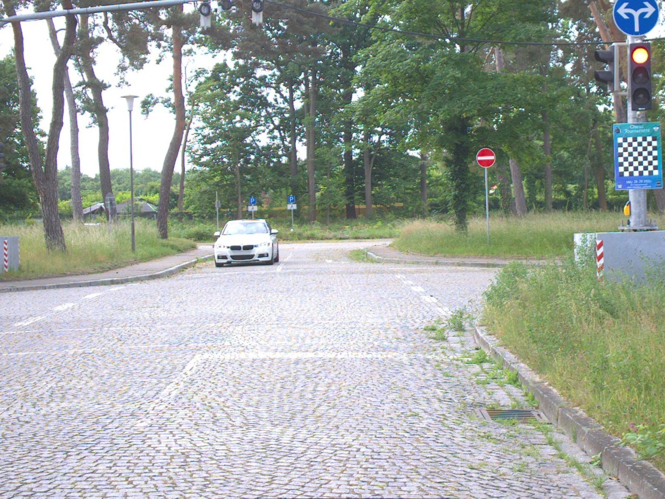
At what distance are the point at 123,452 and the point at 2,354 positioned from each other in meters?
8.02

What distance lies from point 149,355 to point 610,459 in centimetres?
753

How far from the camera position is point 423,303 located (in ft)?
74.4

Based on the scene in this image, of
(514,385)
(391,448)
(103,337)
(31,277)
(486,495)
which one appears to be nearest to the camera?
(486,495)

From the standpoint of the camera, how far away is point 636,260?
57.8 ft

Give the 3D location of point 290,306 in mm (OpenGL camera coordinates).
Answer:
(-664, -899, -22561)

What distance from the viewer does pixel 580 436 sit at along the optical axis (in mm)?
9962

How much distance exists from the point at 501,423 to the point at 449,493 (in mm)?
3144

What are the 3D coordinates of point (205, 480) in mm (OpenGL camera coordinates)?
(-717, -1297, -8055)

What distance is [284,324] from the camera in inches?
758

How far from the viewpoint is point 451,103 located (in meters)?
46.1

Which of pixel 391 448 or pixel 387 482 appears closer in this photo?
pixel 387 482

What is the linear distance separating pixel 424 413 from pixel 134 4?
29559mm

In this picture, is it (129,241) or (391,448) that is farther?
(129,241)

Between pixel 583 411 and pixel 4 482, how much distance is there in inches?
176

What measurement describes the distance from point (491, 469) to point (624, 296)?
6443mm

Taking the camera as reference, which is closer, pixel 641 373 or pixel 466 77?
pixel 641 373

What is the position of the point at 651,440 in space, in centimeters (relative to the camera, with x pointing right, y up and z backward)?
(175, -104, -783)

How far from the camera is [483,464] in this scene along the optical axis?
8734 mm

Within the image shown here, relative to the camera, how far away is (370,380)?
42.4ft

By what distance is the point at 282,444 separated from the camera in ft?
30.4

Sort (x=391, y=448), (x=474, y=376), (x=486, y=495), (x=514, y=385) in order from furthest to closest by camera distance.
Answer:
(x=474, y=376)
(x=514, y=385)
(x=391, y=448)
(x=486, y=495)

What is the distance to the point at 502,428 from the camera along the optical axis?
10543mm
